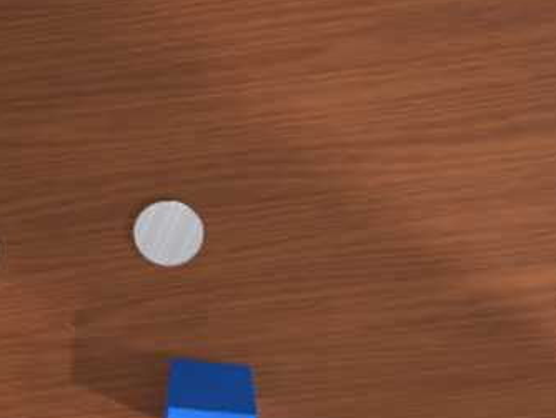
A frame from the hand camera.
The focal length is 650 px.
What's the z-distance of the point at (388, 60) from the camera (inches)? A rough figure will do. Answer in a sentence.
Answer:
The point at (388, 60) appears at a camera distance of 9 in.
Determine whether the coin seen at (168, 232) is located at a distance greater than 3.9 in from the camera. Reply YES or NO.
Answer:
YES
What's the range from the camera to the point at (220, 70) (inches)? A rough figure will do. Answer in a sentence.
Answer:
The depth of the point at (220, 70) is 9 in.
